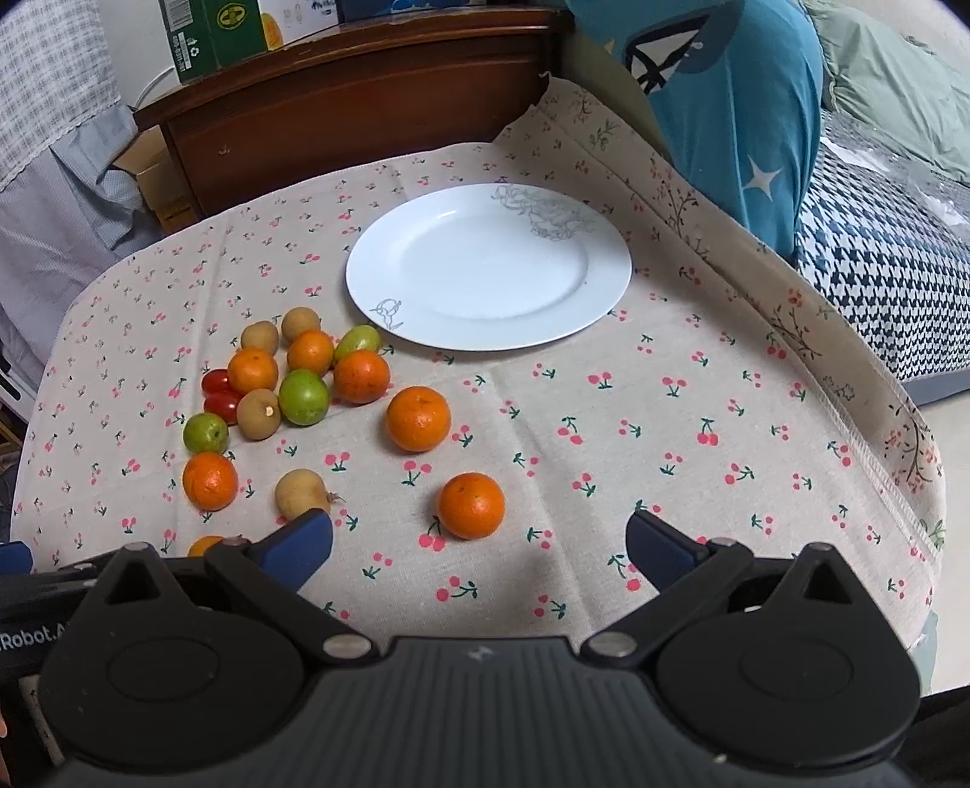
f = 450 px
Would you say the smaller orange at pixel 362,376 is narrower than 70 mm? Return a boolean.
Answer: true
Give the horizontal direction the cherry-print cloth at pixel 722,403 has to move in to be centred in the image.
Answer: left
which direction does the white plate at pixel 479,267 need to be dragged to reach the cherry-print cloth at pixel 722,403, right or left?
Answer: right
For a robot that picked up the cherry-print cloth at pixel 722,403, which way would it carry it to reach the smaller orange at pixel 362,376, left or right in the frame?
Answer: left
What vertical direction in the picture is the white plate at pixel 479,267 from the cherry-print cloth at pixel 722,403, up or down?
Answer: up
